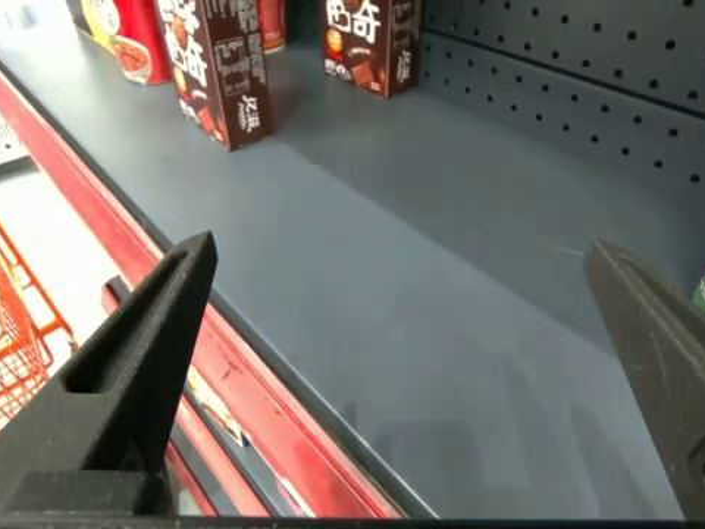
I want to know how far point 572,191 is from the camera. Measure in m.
Maybe 0.320 m.

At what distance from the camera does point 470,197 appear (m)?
That's 0.318 m.

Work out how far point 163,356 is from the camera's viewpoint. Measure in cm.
The camera is 9.0 cm from point 163,356.

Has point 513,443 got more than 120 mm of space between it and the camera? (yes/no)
Yes

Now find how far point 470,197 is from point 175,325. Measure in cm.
Around 25.5 cm.

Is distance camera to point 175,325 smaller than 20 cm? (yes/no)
Yes

